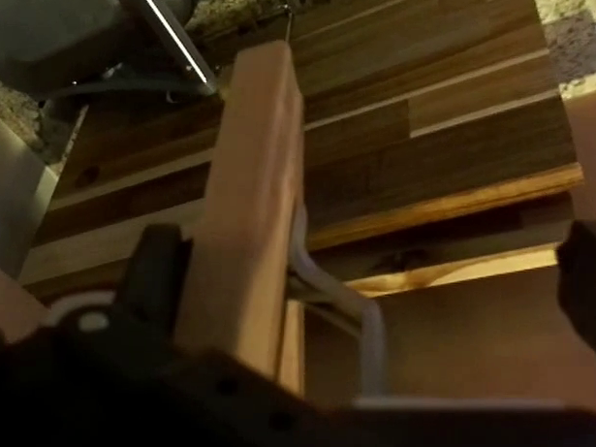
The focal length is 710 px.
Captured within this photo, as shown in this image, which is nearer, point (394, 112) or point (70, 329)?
point (70, 329)

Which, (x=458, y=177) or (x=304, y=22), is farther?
(x=304, y=22)

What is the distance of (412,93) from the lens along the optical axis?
1.946 feet

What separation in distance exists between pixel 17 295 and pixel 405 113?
1.142ft

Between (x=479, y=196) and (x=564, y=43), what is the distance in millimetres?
326

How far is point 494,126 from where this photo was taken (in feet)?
1.739

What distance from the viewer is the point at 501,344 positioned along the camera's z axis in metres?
0.598

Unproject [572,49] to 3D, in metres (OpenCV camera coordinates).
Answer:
(0.276, -0.176, 0.735)

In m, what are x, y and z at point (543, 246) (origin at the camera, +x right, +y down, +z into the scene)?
(0.181, 0.017, 0.548)

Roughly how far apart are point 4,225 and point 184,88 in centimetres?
28.7

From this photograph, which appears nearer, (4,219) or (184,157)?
(184,157)

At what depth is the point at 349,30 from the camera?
0.693 m

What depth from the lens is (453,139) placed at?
1.774ft

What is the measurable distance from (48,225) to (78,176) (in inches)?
2.52

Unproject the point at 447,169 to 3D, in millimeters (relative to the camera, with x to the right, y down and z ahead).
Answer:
(108, -40, 526)

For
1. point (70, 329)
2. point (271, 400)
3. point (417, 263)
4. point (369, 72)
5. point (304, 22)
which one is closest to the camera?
point (271, 400)

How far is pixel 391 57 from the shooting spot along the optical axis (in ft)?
2.090

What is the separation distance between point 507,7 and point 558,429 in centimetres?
56.7

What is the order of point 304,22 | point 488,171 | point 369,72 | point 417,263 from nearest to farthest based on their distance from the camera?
point 488,171 < point 417,263 < point 369,72 < point 304,22

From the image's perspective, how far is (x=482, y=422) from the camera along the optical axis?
0.319 feet

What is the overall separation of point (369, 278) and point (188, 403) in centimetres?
51.2

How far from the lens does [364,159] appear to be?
56.9 cm

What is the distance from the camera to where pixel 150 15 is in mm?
548
